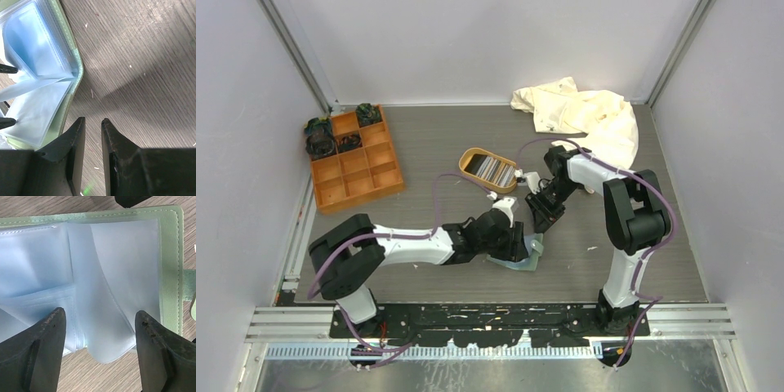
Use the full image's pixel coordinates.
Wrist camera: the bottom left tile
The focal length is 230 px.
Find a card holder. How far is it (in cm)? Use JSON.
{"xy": [64, 275], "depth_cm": 15.1}
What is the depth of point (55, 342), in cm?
11.9
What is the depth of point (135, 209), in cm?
16.4
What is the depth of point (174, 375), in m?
0.068
